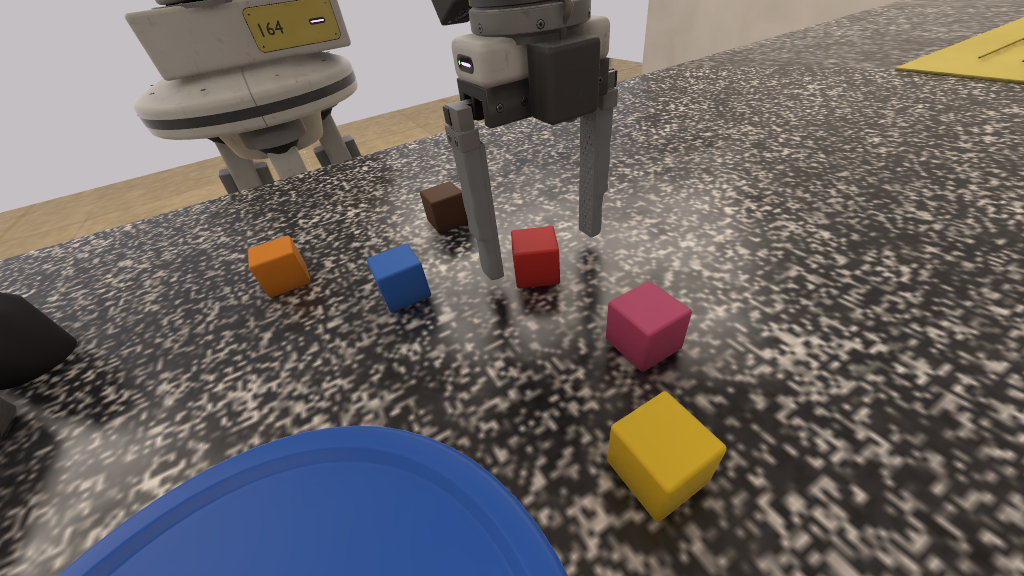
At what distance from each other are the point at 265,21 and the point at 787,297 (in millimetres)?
743

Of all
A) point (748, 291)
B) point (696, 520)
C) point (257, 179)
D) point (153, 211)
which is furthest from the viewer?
point (153, 211)

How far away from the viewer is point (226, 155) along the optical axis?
724 millimetres

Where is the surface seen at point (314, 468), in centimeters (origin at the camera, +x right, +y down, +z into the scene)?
(-3.8, 3.4, 7.3)

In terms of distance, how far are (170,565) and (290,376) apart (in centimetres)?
20.4

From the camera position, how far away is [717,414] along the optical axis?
7.72 inches

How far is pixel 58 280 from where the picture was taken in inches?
14.61

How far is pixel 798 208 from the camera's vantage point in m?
0.33

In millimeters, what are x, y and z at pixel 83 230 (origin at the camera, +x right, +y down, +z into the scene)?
(-2852, -383, 2532)

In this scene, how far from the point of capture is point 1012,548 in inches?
5.66

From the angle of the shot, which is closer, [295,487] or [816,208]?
[295,487]

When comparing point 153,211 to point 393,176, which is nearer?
point 393,176

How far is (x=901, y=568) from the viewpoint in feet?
0.47

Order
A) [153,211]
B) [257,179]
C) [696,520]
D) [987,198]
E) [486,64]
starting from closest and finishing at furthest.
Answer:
[696,520] < [486,64] < [987,198] < [257,179] < [153,211]

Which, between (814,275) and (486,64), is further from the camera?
(814,275)

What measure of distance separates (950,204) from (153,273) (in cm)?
70.2

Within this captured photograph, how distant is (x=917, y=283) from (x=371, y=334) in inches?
14.43

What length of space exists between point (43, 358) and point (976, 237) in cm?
67.7

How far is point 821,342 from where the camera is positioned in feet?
0.73

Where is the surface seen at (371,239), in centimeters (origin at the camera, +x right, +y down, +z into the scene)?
(-13.5, -4.7, 36.6)

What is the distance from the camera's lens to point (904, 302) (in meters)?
0.24

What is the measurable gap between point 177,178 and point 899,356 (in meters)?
4.23

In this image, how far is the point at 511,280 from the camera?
29.6 centimetres
